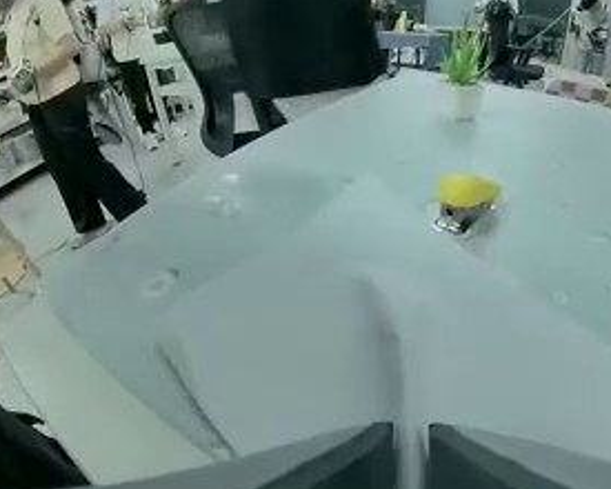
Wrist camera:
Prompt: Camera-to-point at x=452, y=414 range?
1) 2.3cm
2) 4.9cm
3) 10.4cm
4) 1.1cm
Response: 3

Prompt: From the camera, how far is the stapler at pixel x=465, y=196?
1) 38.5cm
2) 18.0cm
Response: 2

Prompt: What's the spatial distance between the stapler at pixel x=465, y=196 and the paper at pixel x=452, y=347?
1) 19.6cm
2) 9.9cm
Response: 2

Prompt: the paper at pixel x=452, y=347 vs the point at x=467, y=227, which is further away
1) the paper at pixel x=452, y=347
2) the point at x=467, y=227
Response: 2

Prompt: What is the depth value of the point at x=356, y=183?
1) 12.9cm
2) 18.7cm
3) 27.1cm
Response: 3

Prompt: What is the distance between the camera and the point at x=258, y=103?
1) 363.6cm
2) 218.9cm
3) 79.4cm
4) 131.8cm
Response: 4

